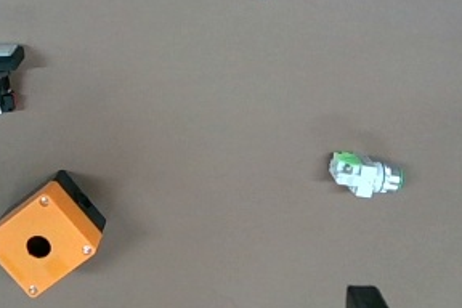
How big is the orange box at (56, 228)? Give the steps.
Actual size ≈ 9.5 cm
Edge pixels: (5, 270), (90, 202)
Size in the image = √((90 - 5)² + (270 - 202)²) = 109 px
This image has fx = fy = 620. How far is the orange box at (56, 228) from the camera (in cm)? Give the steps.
Depth = focal length · actual size / size in the image = 620 · 9.5 / 109 = 54.0 cm
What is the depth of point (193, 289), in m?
0.626
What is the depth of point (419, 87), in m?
0.583
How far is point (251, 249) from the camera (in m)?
0.617
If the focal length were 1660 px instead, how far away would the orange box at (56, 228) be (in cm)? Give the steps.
Depth = focal length · actual size / size in the image = 1660 · 9.5 / 109 = 144.7 cm
